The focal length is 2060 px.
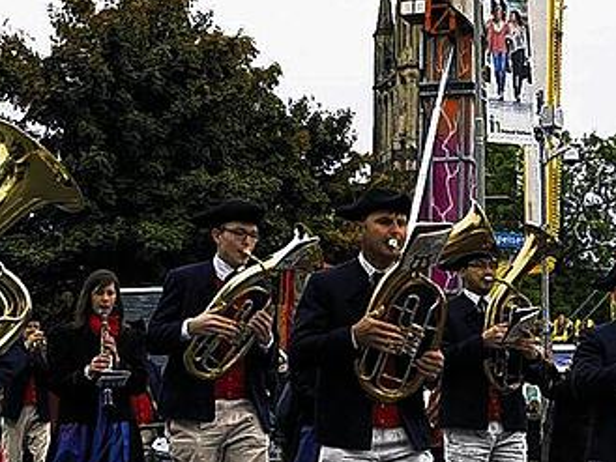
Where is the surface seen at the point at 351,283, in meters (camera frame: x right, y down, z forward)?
(0.19, 0.23, 9.24)

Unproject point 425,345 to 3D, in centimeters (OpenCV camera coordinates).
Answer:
(52, 50, 907)

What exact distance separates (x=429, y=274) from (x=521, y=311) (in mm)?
2024

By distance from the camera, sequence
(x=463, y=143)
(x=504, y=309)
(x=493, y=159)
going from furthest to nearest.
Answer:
(x=493, y=159) → (x=463, y=143) → (x=504, y=309)

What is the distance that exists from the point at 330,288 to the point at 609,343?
6.98 feet

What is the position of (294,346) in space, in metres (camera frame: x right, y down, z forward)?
(-0.06, 0.52, 9.18)

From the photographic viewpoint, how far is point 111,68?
3933cm

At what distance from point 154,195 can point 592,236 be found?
43127 millimetres

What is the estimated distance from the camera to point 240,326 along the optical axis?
1014 centimetres

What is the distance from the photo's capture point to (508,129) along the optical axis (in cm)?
2442

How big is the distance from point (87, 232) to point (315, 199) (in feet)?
20.8

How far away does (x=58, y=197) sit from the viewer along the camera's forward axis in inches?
319

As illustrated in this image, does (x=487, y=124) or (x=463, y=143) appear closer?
(x=487, y=124)

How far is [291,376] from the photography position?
1205 cm

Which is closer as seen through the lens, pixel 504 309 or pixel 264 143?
pixel 504 309

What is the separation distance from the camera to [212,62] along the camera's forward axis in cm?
4091

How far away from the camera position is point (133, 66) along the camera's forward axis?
3941 centimetres

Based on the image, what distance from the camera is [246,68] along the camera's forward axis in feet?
138

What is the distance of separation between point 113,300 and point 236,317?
245cm

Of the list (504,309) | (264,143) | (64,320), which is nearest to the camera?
(504,309)

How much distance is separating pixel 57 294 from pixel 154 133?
3.60 metres

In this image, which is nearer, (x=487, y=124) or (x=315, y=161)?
(x=487, y=124)

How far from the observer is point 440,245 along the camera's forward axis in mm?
8988
